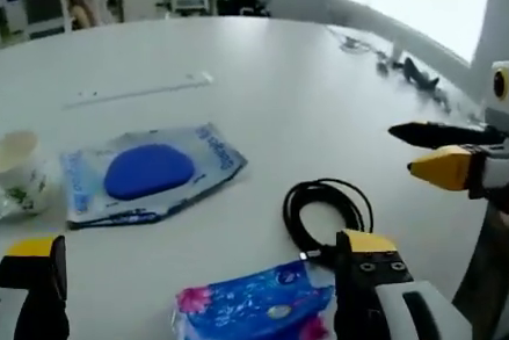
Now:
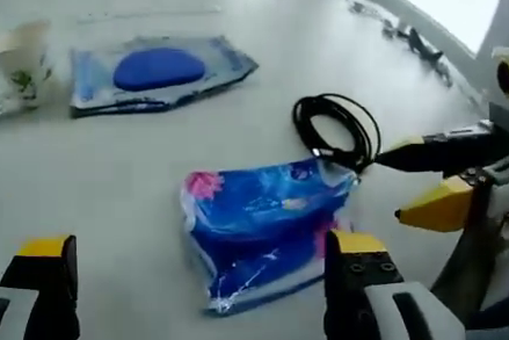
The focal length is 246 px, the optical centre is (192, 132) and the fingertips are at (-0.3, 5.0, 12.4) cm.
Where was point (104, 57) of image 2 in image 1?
[95, 158]
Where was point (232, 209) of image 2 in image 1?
[221, 321]
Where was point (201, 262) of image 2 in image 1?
out of view
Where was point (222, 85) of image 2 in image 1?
[211, 188]
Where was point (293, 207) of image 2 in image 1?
[279, 314]
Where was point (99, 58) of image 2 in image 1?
[90, 160]
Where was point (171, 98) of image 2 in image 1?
[161, 207]
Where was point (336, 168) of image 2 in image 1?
[321, 273]
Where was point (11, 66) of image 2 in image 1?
[5, 184]
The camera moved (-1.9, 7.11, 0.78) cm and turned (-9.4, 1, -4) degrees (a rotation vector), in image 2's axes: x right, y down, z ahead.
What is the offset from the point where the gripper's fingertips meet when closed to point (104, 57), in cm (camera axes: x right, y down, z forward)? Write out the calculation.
In image 1: (95, 158)
Lens distortion: too large to triangulate
Estimated depth ~ 29.1 cm
Right of the camera ~ -11.3 cm
Down from the camera ~ -9.6 cm
Offset = (right, down, depth) - fingertips = (-11.3, -9.6, 29.1) - (-0.3, 5.0, 12.4) = (-11.0, -14.6, 16.7) cm
Would closing now pinch that exact spot? no
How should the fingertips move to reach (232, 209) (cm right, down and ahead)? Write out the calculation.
In image 1: (221, 321)
Lens distortion: too large to triangulate
Estimated depth ~ 17.5 cm
Right of the camera ~ 2.9 cm
Down from the camera ~ 5.7 cm
Offset = (right, down, depth) - fingertips = (2.9, 5.7, 17.5) - (-0.3, 5.0, 12.4) = (3.2, 0.7, 5.1) cm
Would closing now pinch that exact spot? no
